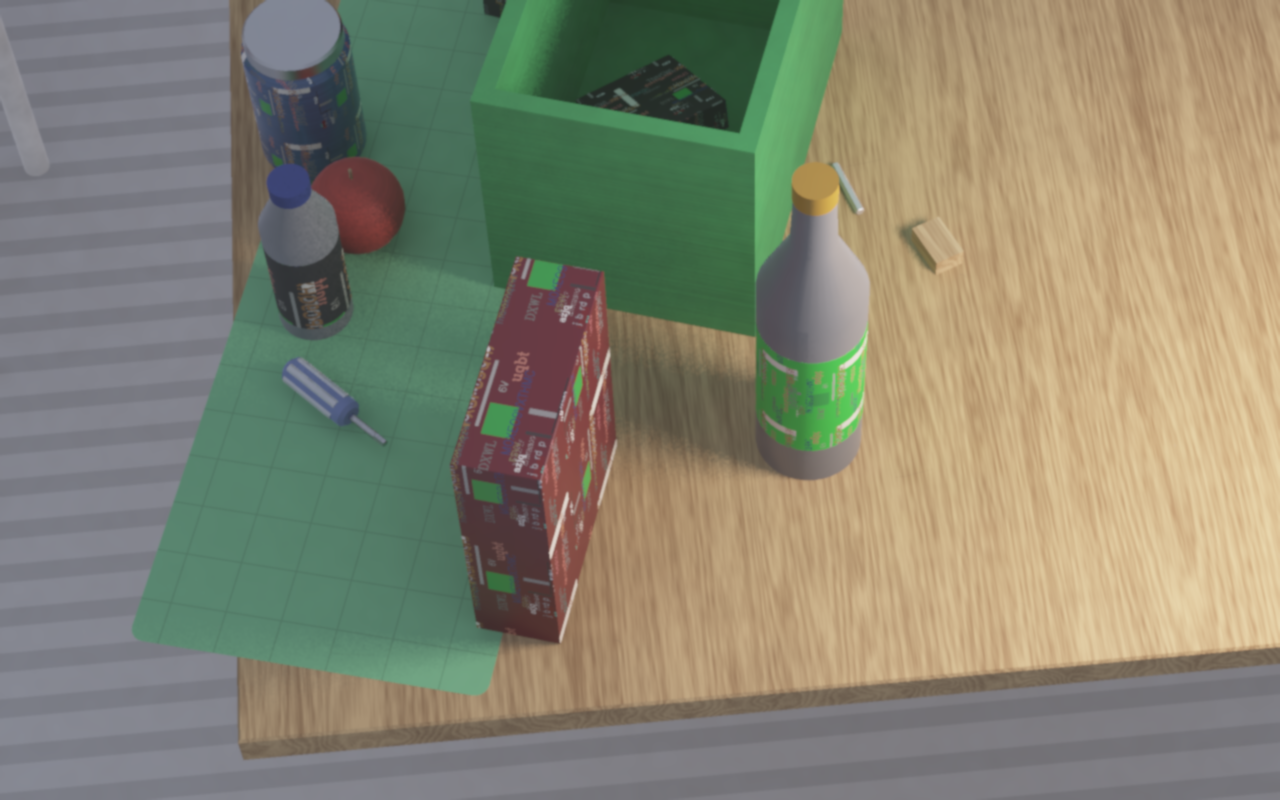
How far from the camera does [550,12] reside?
6.923 feet

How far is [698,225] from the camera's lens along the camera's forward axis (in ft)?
6.680

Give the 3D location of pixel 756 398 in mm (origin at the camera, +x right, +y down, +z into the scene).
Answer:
(82, -1, 2034)

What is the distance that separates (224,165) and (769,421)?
4.445ft

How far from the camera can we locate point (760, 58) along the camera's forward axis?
227.5 centimetres

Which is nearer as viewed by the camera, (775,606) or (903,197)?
(775,606)

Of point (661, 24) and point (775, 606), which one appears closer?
point (775, 606)

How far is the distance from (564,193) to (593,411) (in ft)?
0.573

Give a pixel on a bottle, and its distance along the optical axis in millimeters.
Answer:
(304, 256), 2059 millimeters

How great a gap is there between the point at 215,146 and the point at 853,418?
55.24 inches

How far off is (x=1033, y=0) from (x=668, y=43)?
0.292 meters

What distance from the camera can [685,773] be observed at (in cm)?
280.6

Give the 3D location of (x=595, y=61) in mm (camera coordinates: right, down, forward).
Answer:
(-35, -266, 2279)

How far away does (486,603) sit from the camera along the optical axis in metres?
1.975

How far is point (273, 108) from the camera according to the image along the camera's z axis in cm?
215.4

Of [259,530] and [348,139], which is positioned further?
[348,139]

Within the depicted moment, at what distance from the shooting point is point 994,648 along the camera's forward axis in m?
1.988

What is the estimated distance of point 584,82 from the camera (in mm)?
2268
